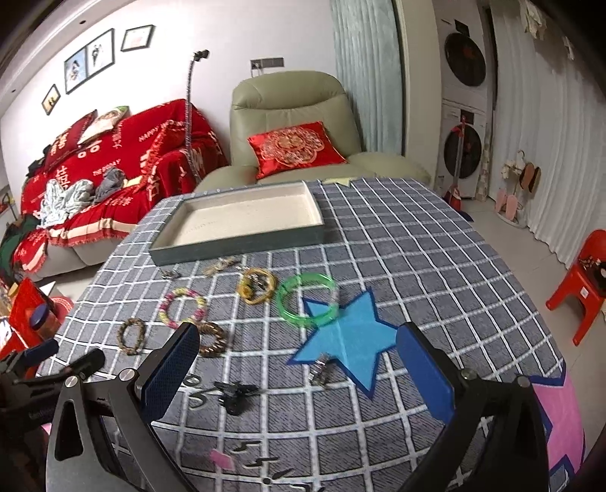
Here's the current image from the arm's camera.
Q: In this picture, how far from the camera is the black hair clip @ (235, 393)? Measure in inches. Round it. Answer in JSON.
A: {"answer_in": 7}
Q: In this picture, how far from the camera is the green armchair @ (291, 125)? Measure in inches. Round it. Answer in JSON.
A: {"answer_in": 47}
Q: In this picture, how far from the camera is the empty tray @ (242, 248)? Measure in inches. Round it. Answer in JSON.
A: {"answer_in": 14}
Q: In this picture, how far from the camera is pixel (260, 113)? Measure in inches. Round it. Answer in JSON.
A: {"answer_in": 47}
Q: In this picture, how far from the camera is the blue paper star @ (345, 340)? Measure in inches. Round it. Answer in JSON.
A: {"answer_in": 9}
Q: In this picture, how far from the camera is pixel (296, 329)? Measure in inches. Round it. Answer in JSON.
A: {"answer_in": 10}
